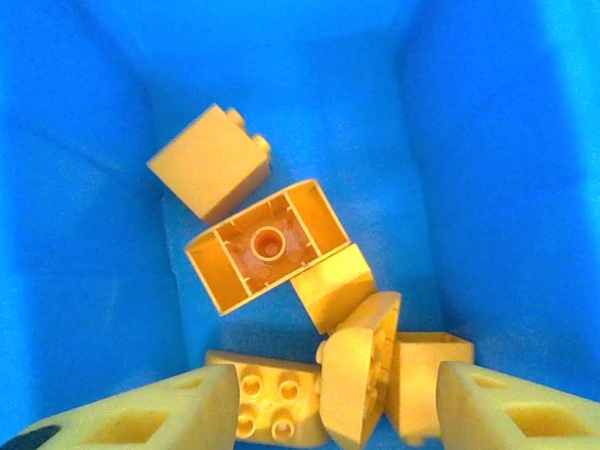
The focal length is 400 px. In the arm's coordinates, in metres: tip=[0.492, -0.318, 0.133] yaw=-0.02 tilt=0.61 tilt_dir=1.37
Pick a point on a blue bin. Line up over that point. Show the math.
Blue bin: at (489, 142)
Spot straight below the gripper: (314, 346)
Gap right in the image ≈ 0.058 m
Gap up in the image ≈ 0.073 m
Image right, in the arm's axes = (cos(yaw), sin(yaw)) = (cos(-0.02), sin(-0.02)) = (1.000, -0.020)
Image up, in the arm's axes = (-sin(yaw), cos(yaw)) = (0.020, 1.000)
Move = gap right × image right + gap up × image up = 0.058 × (1.000, -0.020) + 0.073 × (0.020, 1.000) = (0.059, 0.072) m
Target = tip + move = (0.492, -0.318) + (0.059, 0.072) = (0.551, -0.246) m
Distance to move = √(0.059² + 0.072²) = 0.093 m
Lined up before the move (within 0.02 m)? 0.093 ≥ 0.02, so no
